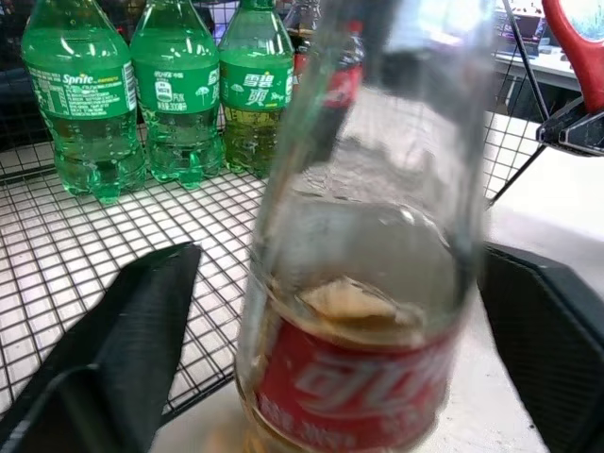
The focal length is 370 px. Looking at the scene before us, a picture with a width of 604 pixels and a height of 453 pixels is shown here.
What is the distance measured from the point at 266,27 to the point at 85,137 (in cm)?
15.2

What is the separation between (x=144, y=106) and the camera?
268 millimetres

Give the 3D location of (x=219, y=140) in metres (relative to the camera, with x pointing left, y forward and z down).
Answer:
(0.068, 0.309, -0.074)

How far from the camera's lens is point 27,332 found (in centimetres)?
17.8

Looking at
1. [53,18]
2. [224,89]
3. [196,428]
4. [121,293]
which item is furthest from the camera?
[224,89]

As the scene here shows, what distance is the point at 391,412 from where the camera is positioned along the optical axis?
8.3 centimetres

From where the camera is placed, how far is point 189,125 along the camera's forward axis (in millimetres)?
278

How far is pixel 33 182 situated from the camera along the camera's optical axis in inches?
11.43

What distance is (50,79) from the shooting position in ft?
0.74

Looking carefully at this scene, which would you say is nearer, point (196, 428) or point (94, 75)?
point (196, 428)

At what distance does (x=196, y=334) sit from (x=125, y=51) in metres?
0.19

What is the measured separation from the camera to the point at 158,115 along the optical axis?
270 millimetres

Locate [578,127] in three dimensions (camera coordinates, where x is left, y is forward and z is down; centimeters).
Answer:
(-11.7, 15.6, -4.3)

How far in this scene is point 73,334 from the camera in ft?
0.20

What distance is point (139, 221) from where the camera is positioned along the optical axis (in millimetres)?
261

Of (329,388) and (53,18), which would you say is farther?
(53,18)

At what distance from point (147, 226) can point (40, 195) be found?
95 mm

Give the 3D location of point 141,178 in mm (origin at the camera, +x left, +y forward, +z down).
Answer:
(124, 287, -39)

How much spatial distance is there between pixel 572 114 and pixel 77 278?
0.861 ft

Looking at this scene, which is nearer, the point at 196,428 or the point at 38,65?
the point at 196,428

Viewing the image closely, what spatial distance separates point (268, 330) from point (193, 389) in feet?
0.31

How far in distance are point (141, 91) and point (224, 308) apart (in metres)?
0.17

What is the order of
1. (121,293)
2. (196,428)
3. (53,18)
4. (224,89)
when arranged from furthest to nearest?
(224,89) > (53,18) > (196,428) > (121,293)
